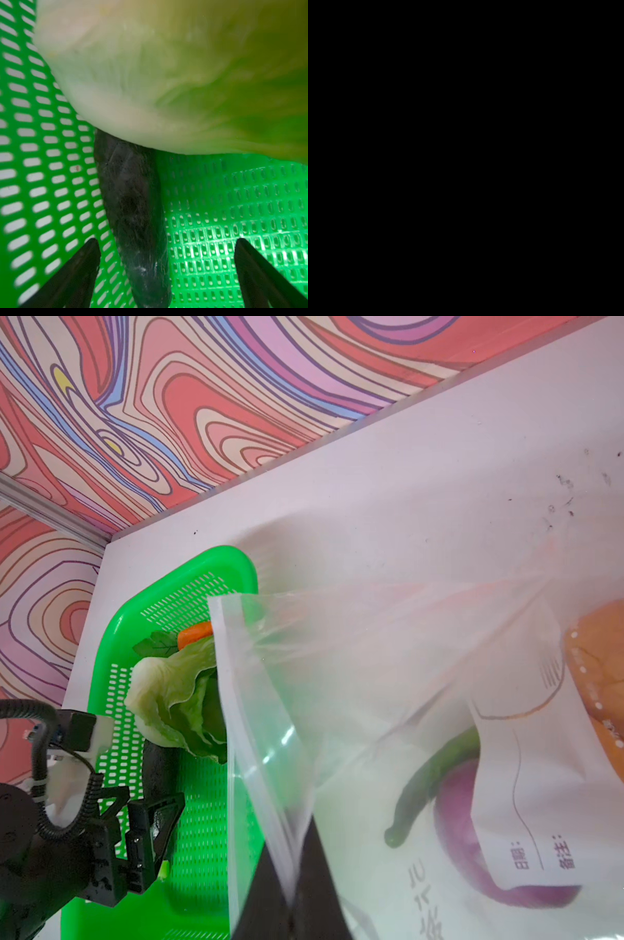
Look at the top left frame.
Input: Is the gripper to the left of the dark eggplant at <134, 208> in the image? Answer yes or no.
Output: no
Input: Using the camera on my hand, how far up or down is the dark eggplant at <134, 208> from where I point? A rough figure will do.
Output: 8 mm up
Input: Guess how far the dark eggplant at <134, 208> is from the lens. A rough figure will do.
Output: 109 mm
